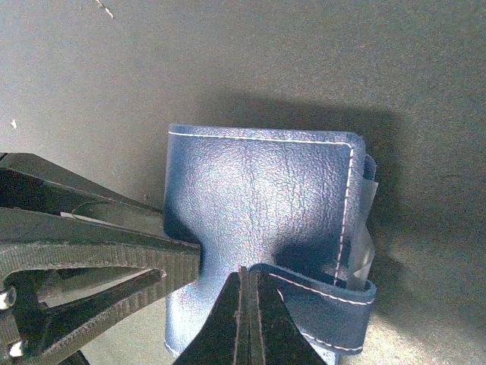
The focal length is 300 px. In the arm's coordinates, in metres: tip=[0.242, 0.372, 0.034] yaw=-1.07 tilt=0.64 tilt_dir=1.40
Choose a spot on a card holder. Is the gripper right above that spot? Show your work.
Card holder: pixel (258, 194)
Where the gripper would land: (283, 262)
Error right in the image ≈ -0.001 m
Error up in the image ≈ 0.029 m
Image right, in the arm's axes = (cos(yaw), sin(yaw)) = (cos(-1.07), sin(-1.07)) = (0.480, -0.877)
Image up, in the arm's axes = (-sin(yaw), cos(yaw)) = (0.877, 0.480)
Move = error right · image right + error up · image up = -0.001 · (0.480, -0.877) + 0.029 · (0.877, 0.480) = (0.025, 0.015) m
Goal = tip + move = (0.242, 0.372) + (0.025, 0.015) = (0.267, 0.387) m
Distance to move = √(0.025² + 0.015²) = 0.029 m
Lined up (within 0.02 m)? 0.029 ≥ 0.02, so no
